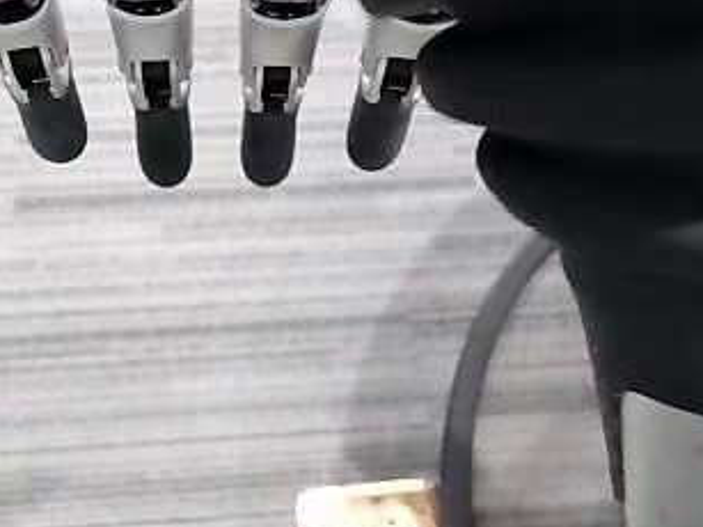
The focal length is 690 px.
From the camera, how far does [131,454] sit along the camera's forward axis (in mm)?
507

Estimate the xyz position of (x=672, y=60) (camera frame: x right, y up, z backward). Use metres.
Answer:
(0.022, 0.014, -0.056)

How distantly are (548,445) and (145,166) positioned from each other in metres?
0.449

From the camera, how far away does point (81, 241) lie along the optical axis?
1.896 feet

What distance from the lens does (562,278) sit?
621 mm

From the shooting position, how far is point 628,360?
7.3 centimetres

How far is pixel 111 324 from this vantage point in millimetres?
550

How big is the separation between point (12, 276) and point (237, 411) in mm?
226

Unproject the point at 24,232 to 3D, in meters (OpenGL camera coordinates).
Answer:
(-0.284, 0.028, -0.573)

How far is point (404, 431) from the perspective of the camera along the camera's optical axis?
544 millimetres

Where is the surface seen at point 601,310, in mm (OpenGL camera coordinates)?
(24, -5, -73)

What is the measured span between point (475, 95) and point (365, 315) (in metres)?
0.519

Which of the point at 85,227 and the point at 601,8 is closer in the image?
the point at 601,8

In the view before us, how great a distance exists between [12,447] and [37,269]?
0.506 feet

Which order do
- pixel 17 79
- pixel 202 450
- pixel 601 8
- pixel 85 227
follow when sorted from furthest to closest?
pixel 85 227 > pixel 202 450 > pixel 17 79 > pixel 601 8

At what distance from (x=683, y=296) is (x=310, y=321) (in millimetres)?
515

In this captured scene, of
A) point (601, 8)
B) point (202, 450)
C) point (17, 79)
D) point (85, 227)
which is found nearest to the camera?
point (601, 8)

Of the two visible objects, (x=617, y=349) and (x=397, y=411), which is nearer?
(x=617, y=349)

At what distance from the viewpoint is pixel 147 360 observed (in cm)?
54.1

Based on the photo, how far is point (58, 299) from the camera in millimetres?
553

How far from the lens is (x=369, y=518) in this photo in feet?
1.669

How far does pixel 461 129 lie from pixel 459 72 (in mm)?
622

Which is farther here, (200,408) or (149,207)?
(149,207)
